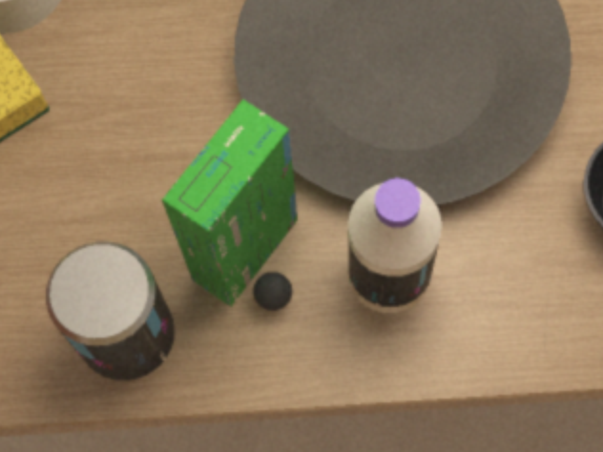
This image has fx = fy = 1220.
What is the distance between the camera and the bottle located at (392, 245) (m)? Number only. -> 0.817
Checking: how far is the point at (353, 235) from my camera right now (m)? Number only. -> 0.835
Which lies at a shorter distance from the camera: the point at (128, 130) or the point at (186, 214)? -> point at (186, 214)
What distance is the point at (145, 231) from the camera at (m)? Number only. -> 0.958
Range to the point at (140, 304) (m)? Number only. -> 0.821
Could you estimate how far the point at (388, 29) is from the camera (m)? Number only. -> 1.009
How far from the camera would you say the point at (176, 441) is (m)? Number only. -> 1.813
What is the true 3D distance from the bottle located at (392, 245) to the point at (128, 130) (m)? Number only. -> 0.277
